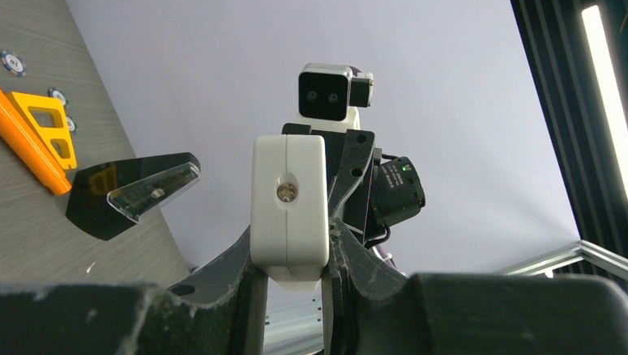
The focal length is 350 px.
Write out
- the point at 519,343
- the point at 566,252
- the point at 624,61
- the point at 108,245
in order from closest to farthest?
the point at 519,343 → the point at 108,245 → the point at 566,252 → the point at 624,61

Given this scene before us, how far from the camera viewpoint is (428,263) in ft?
2.906

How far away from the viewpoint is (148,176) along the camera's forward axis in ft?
1.800

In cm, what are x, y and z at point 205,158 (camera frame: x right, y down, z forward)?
(-26.1, -4.5, 83.1)

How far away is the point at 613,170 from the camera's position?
223.6cm

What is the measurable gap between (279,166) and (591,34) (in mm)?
2567

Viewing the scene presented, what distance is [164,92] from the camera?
2.647 ft

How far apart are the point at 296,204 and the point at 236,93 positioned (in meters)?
0.775

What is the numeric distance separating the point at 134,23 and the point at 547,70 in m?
2.625

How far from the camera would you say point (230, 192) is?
84.5 cm

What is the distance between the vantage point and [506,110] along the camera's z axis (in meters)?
0.832

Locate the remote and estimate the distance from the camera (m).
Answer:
(288, 194), 0.089 m

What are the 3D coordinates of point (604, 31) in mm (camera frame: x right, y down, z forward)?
(1559, -785, 1904)

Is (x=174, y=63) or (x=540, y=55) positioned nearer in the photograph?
(x=174, y=63)

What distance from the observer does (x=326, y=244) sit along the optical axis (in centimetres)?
8.7

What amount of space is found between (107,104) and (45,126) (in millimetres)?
221

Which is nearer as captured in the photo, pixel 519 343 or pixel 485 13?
pixel 519 343

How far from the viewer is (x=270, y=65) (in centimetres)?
80.6
